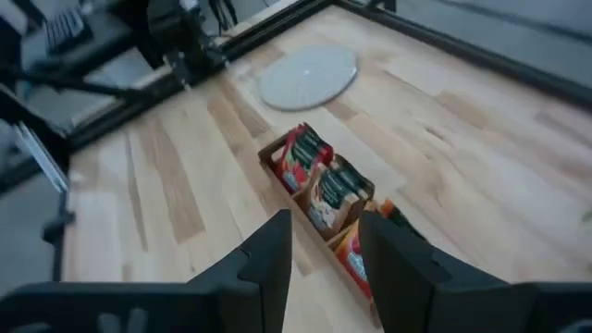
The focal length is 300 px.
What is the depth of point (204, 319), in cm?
3.7
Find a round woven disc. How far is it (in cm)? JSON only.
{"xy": [307, 78], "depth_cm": 57.3}
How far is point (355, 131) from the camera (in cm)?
46.3
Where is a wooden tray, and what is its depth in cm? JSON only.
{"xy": [326, 245], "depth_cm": 31.1}
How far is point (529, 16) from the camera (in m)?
1.852
